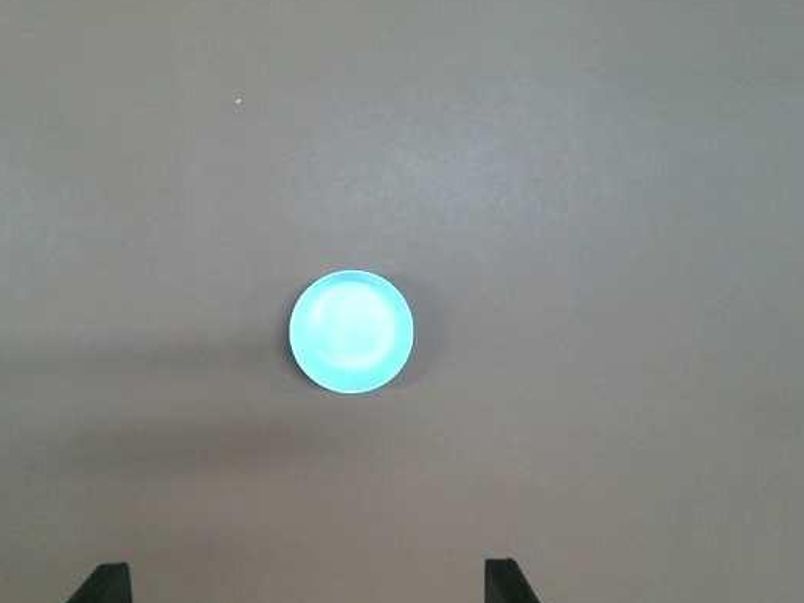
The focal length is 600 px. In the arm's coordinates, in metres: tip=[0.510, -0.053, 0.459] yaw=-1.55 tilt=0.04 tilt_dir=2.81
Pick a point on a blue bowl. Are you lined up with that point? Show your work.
Blue bowl: at (353, 319)
Spot straight below the gripper: (339, 342)
Error right in the image ≈ 0.013 m
Error up in the image ≈ 0.024 m
Image right, in the arm's axes = (cos(yaw), sin(yaw)) = (cos(-1.55), sin(-1.55)) = (0.021, -1.000)
Image up, in the arm's axes = (-sin(yaw), cos(yaw)) = (1.000, 0.021)
Move = error right × image right + error up × image up = 0.013 × (0.021, -1.000) + 0.024 × (1.000, 0.021) = (0.024, -0.012) m
Goal = tip + move = (0.510, -0.053) + (0.024, -0.012) = (0.534, -0.065) m
Distance to move = √(0.024² + (-0.012)²) = 0.027 m
Lined up (within 0.02 m)? 0.027 ≥ 0.02, so no
